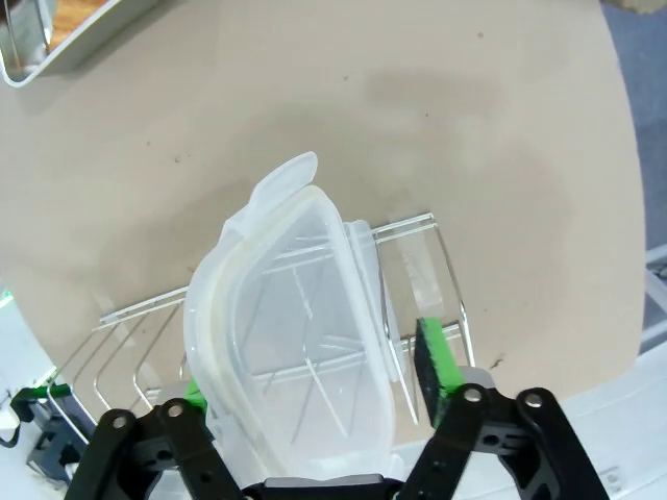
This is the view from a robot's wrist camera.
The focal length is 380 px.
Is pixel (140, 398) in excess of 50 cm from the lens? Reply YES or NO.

NO

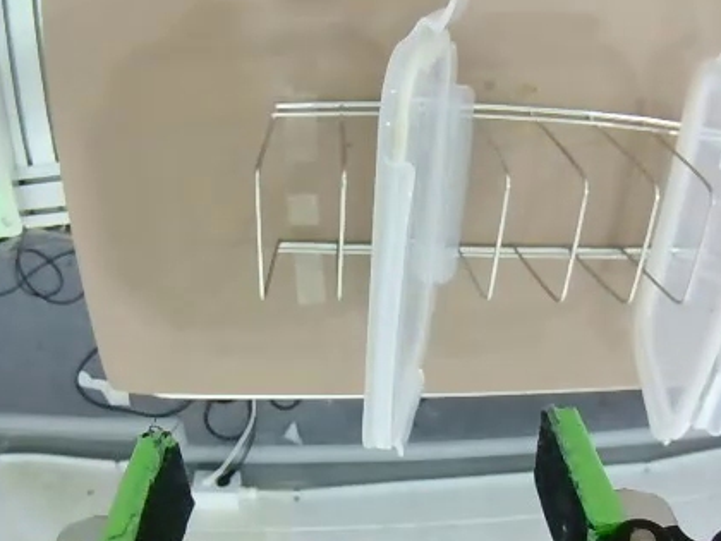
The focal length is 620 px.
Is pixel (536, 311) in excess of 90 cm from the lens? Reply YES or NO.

NO

